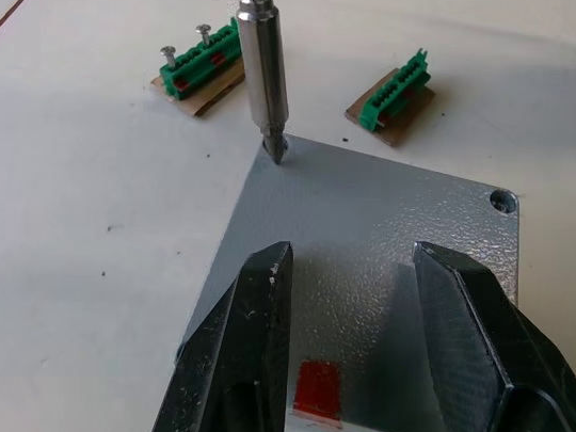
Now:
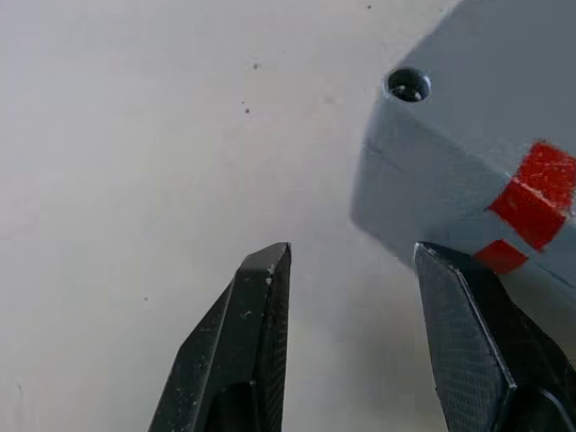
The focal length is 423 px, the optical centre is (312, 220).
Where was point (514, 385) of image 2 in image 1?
on the gripper
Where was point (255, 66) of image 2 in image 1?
[114, 229]
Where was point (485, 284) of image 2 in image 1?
on the gripper
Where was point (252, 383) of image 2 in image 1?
on the gripper
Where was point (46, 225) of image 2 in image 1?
out of view
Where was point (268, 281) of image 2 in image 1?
on the gripper
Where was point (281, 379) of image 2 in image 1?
on the gripper
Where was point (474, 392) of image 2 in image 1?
on the gripper
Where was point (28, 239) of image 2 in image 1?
out of view
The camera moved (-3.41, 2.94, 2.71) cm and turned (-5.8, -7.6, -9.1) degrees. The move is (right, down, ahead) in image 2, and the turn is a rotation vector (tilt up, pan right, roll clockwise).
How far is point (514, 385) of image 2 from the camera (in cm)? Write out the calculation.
In image 1: it moves with the camera, so can't triangulate
Estimated depth ≈ 5.6 cm
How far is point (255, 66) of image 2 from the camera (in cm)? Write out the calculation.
In image 1: (114, 229)
Lens distortion: small
Without the rotation = (114, 229) rotated by (5.8, 7.6, 9.1) degrees = (182, 161)
Parallax in y = 161 - 66 = 95 px
Pixels from centre = 161 - 220 = -59 px
Depth = (focal length * move down - pixels from centre * move ahead) / parallax = (423 * 2.94 - (-59) * 2.71) / 95 = (1243.62 - (-159.89)) / 95 = 1403.51 / 95 = 14.8 cm
